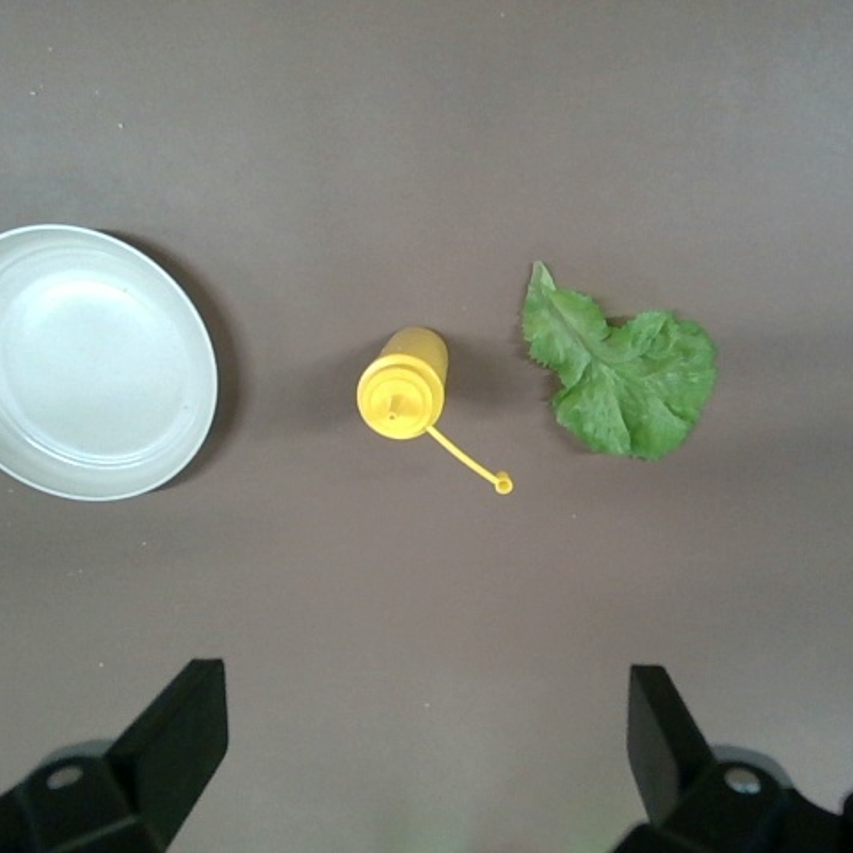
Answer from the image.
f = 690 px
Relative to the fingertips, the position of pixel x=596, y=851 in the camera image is lower.
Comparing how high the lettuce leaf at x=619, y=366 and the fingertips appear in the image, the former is higher.
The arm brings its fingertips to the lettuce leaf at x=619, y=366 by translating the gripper 0.12 metres right, 0.07 metres up and 0.35 metres forward.
